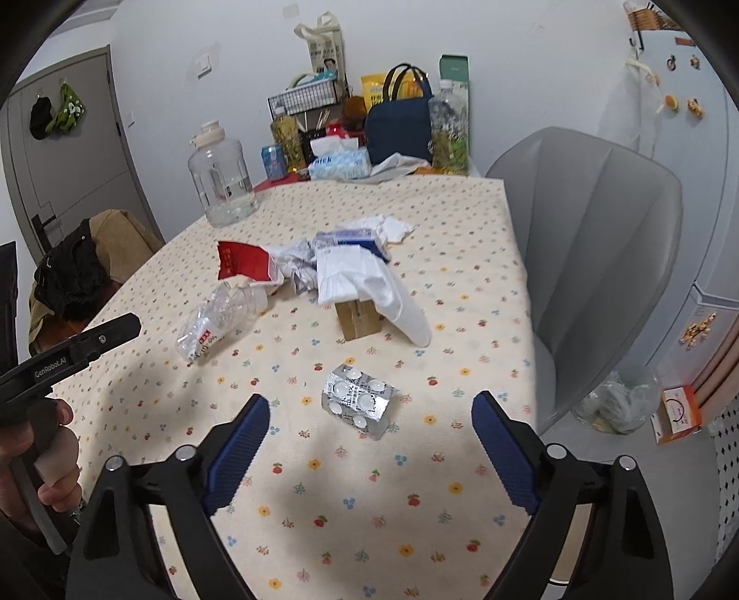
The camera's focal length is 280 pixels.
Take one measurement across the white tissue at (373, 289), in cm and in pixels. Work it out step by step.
True size ≈ 9.1 cm
Opposite edges: (317, 265), (420, 309)
Size in the image = √((420 - 317)² + (309 - 265)²) = 112 px
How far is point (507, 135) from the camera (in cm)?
76.9
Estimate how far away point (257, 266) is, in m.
0.292
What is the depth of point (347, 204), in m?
0.483
